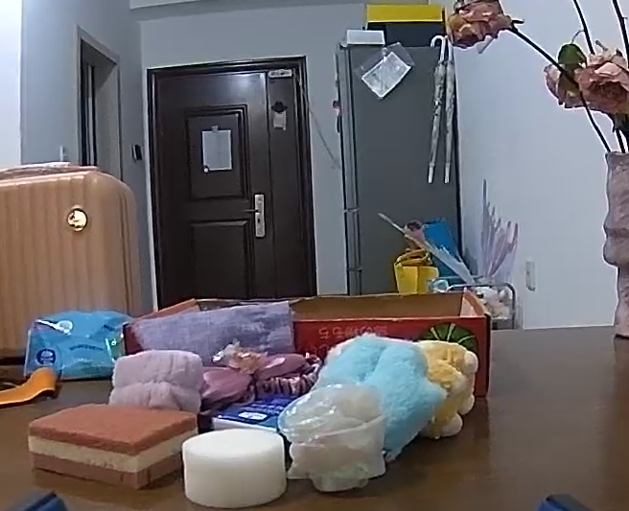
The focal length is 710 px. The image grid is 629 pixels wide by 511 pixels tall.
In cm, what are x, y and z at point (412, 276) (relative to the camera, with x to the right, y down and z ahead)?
(42.5, 8.9, 308.0)

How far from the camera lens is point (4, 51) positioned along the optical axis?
9.712 ft

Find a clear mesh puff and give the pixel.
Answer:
[334,435]

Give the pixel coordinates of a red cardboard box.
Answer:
(398, 327)

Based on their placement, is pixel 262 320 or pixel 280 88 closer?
pixel 262 320

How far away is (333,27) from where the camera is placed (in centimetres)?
514.4

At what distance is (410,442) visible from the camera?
44.6 cm

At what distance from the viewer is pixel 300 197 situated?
5.210m

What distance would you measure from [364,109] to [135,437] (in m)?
3.137

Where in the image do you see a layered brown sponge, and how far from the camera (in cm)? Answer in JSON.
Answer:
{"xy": [112, 446], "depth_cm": 41.2}

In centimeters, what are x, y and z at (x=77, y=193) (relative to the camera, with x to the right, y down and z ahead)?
(-29.1, -8.1, 84.4)

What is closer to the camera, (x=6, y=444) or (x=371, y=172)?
(x=6, y=444)

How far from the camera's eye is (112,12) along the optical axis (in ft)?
14.568

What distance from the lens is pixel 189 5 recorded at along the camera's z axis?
5003 mm

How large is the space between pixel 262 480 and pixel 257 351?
0.699 ft

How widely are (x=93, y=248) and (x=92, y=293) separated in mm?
55

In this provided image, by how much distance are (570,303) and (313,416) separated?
1.578 meters

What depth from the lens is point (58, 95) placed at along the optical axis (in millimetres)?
3483

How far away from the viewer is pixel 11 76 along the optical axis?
296.2 cm

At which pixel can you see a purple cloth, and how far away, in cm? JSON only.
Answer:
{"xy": [211, 327], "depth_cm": 59.5}

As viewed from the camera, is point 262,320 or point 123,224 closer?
point 262,320

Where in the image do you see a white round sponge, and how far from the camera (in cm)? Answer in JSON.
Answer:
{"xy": [235, 470], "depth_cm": 37.6}

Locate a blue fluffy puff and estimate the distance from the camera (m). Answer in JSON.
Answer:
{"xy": [387, 391], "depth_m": 0.439}
